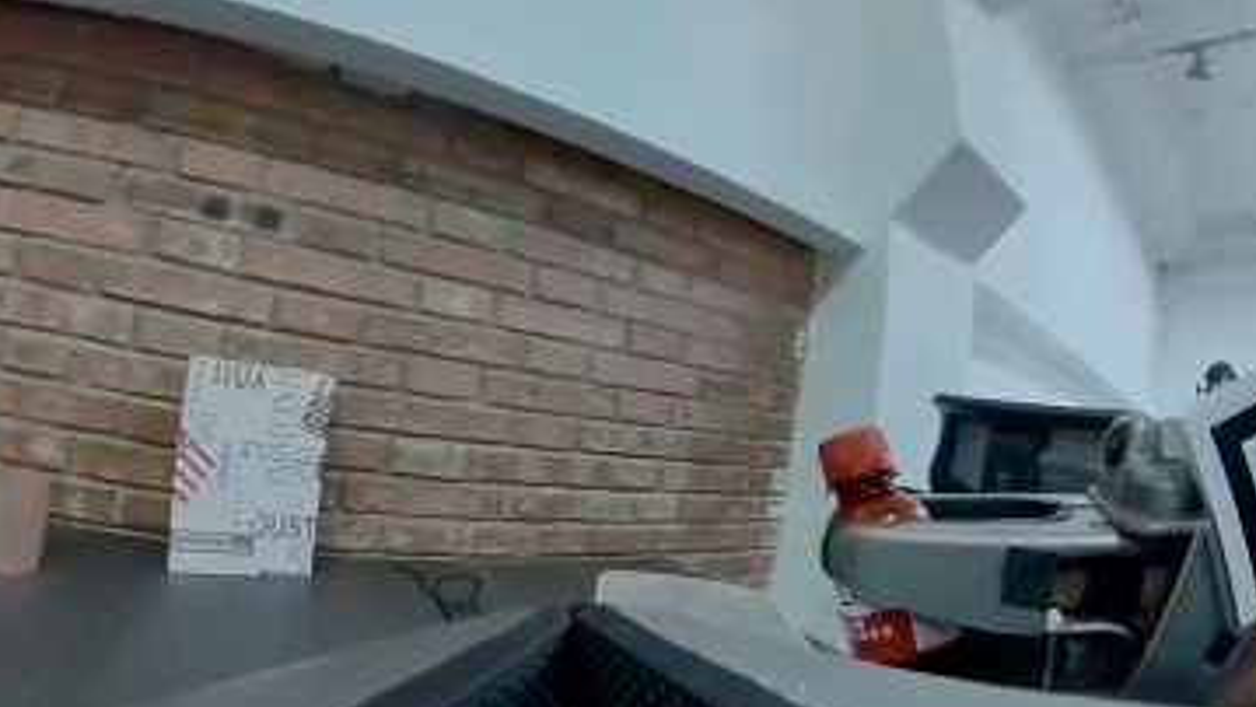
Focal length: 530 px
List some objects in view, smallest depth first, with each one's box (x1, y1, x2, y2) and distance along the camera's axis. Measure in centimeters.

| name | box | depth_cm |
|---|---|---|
| white printed box | [168, 357, 332, 574] | 56.1 |
| black cable | [395, 564, 483, 623] | 64.8 |

